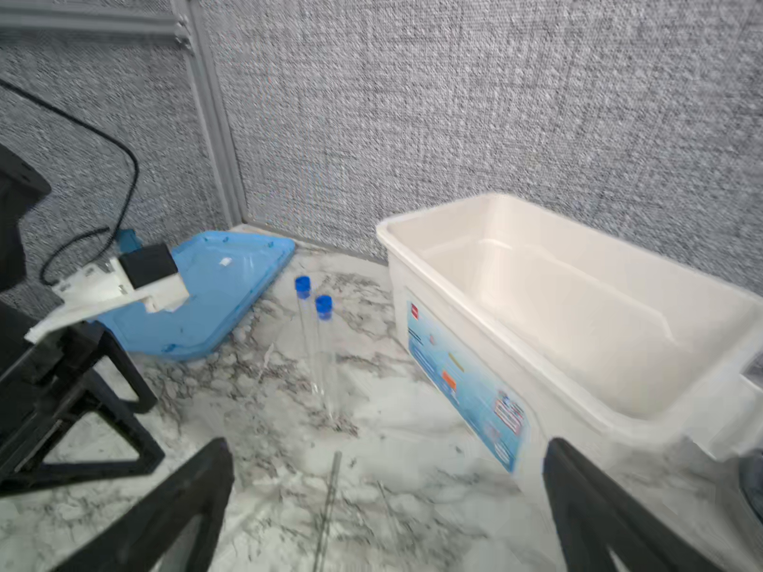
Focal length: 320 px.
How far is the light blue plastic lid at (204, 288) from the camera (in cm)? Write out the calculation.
Actual size ≈ 32.4 cm
Endpoints: (135, 351), (264, 235)
Size in the image = √((264 - 135)² + (351 - 235)²) = 173 px
Distance from the camera = focal length × actual size / size in the image = 320 × 32.4 / 173 = 59.9 cm
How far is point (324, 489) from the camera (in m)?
0.317
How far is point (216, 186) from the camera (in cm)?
80.5
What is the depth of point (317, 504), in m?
0.307
